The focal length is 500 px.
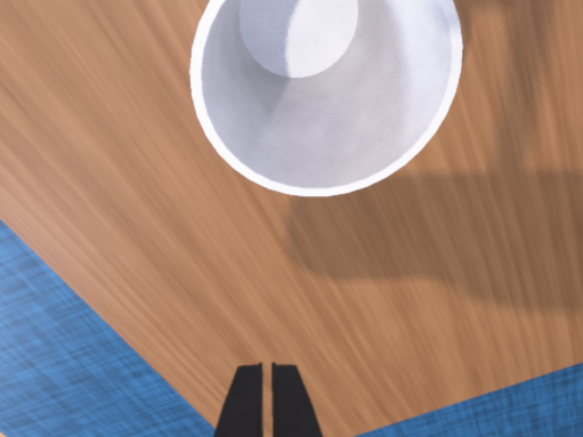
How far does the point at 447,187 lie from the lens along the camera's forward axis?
27.4 cm

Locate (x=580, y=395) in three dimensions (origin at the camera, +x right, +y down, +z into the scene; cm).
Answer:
(22.4, 13.8, 39.9)

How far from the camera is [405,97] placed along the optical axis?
17.6 cm

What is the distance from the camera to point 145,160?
24.7 centimetres

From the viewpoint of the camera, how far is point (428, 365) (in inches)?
14.21

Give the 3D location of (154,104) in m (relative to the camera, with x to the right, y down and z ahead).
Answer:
(-0.064, -0.053, 0.231)

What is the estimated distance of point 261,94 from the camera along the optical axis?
205 mm

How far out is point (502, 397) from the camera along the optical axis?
1.286ft

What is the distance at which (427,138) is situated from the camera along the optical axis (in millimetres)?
164

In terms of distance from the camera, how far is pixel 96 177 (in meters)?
0.250

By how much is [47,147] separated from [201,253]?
3.86 inches

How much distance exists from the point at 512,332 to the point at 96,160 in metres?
0.289

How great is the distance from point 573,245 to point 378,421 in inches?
7.72
